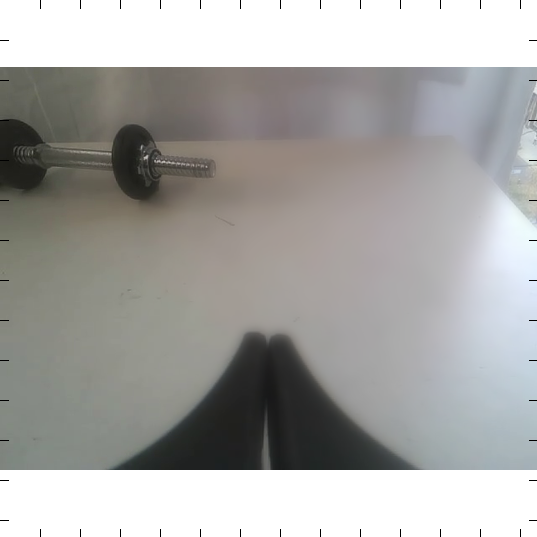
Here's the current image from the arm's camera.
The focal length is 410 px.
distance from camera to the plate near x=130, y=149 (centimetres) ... 50
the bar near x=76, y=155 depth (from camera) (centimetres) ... 54
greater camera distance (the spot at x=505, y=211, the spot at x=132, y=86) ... spot at x=132, y=86
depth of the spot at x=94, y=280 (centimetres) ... 43
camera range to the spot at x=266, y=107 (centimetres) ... 73
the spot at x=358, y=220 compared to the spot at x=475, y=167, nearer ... spot at x=358, y=220
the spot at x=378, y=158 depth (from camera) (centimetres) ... 62
